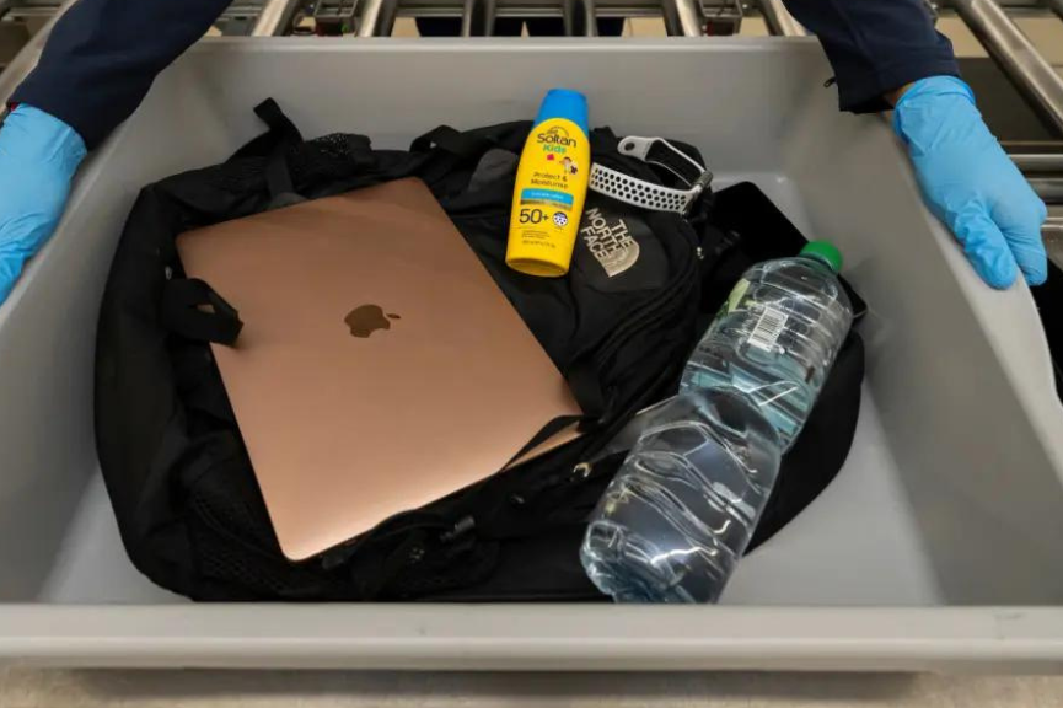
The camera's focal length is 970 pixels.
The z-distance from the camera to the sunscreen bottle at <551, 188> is 68 centimetres.
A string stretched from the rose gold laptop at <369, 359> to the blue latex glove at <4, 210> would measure 24 centimetres.
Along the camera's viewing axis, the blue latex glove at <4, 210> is 59 centimetres out.
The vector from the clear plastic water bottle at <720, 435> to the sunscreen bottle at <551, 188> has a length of 20 centimetres.
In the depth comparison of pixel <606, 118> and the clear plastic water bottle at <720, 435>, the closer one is the clear plastic water bottle at <720, 435>.
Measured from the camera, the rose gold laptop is 61 centimetres away.
